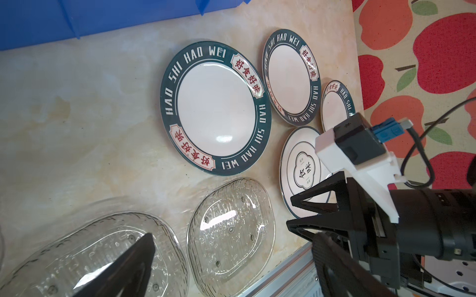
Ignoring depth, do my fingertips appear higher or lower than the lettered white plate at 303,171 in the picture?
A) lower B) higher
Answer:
A
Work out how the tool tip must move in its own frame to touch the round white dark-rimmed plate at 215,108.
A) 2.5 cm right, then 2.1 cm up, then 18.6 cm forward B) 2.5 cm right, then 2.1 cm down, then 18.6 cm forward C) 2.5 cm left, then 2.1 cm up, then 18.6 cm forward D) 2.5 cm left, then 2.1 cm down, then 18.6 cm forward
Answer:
C
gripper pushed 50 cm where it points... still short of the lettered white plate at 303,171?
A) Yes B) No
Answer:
B
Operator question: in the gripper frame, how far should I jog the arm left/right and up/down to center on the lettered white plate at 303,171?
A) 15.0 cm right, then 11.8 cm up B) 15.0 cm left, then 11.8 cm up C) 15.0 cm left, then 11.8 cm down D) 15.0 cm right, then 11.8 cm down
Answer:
D
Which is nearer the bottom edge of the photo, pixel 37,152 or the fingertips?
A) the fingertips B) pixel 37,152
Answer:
A
